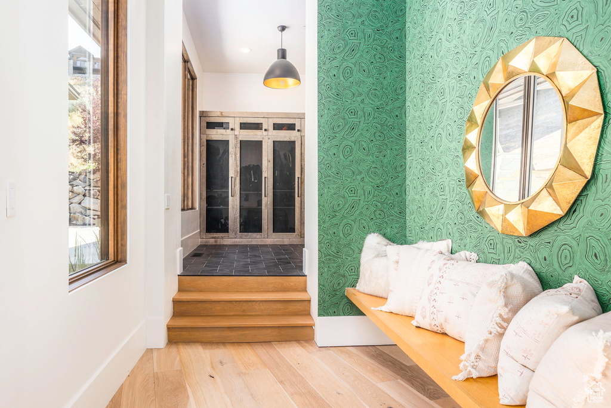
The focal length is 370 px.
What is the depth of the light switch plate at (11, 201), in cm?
109.0
